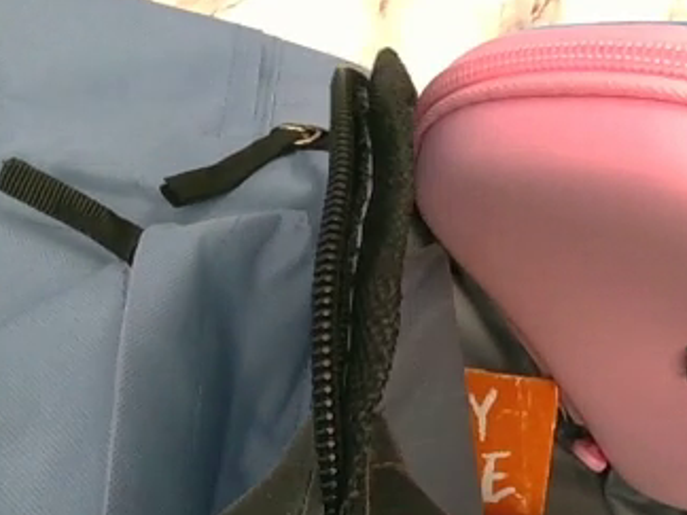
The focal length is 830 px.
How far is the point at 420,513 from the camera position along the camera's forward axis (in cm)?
9.5

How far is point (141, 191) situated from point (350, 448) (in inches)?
6.70

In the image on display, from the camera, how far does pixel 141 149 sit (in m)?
0.276

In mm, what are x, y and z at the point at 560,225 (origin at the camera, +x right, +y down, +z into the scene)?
(43, -6, 165)

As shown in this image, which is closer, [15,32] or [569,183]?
[569,183]

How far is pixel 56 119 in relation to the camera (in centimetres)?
27.3

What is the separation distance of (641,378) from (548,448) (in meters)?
0.066

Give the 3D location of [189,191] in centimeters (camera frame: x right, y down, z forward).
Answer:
(-4.7, -2.0, 26.2)

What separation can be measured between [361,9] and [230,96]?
0.264ft

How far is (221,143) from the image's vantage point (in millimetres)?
279

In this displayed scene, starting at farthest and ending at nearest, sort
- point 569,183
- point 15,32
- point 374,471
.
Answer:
1. point 15,32
2. point 569,183
3. point 374,471

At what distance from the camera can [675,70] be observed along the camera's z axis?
14.2 cm

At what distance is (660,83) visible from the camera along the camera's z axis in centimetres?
14.2

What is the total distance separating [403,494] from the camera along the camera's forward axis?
0.102 meters

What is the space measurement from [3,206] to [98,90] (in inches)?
1.93

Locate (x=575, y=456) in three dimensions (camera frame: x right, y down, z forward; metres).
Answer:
(0.088, 0.075, 0.305)

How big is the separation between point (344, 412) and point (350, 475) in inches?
0.46

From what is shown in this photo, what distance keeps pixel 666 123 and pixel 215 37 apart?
19.0 centimetres

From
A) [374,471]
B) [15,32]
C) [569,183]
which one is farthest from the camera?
[15,32]

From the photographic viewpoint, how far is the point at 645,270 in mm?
167

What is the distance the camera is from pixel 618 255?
166mm

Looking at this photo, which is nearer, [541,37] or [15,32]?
[541,37]
